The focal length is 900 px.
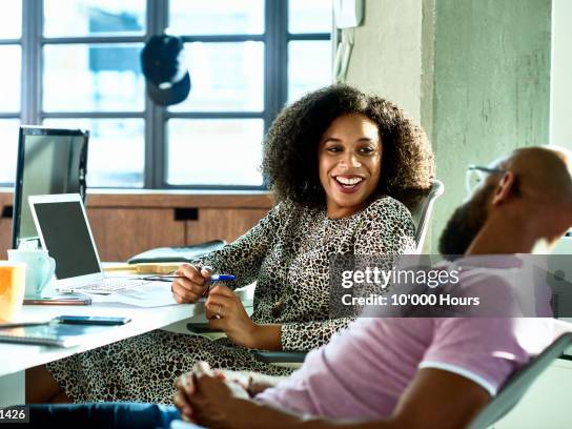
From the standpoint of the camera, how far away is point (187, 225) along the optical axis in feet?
16.6

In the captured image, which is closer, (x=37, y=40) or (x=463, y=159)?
(x=463, y=159)

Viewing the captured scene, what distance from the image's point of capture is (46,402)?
2.33 m

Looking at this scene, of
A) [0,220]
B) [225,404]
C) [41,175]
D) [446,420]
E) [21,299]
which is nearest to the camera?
[446,420]

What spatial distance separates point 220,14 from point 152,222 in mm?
1352

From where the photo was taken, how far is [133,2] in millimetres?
5489

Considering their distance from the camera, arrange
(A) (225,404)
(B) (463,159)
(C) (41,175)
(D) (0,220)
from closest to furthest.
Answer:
(A) (225,404), (C) (41,175), (B) (463,159), (D) (0,220)

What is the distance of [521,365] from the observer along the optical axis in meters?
1.18

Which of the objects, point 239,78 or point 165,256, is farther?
point 239,78

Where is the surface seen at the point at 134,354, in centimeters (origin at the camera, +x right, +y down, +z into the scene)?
(-39, 36, 228)

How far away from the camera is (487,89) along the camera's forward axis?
3.05m

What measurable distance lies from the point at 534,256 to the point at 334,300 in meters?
1.17

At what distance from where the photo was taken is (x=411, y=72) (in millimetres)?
3064

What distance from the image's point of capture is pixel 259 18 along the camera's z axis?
17.8ft

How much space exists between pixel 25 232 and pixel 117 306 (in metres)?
0.57

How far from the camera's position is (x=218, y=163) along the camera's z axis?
552 centimetres

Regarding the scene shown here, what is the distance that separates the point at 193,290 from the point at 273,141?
631 millimetres

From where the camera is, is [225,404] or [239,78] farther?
[239,78]

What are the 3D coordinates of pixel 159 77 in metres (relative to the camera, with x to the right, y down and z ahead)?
(-0.74, -0.80, 5.22)

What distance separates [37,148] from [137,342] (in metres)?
0.65

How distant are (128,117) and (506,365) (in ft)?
15.1

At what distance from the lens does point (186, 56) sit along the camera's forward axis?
5385 millimetres

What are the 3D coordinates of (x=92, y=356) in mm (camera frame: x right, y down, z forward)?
(-500, 367, 2312)
